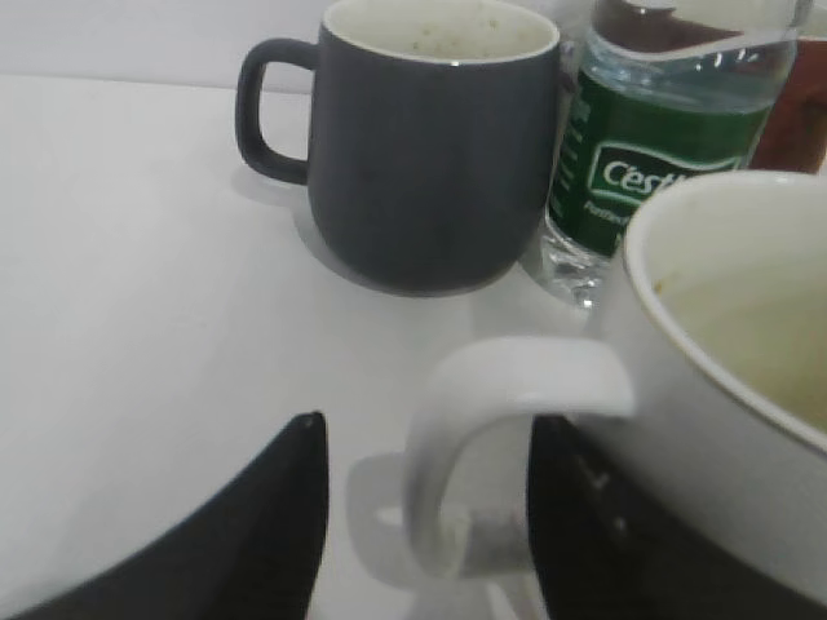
Input: Where does the white cup at x=722, y=389 lie vertically with respect to the gripper's line of approach, according to the wrist camera? Answer in cm. Return JSON. Count up as positive.
Output: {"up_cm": 3}
Input: The white cup at x=722, y=389 is how far from the camera? Answer in cm. Return JSON.
Output: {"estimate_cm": 8}
Input: How far laterally do the gripper fingers have to travel to be aligned with the white cup at x=722, y=389? Answer in cm. Return JSON. Count right as positive.
Output: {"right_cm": 4}
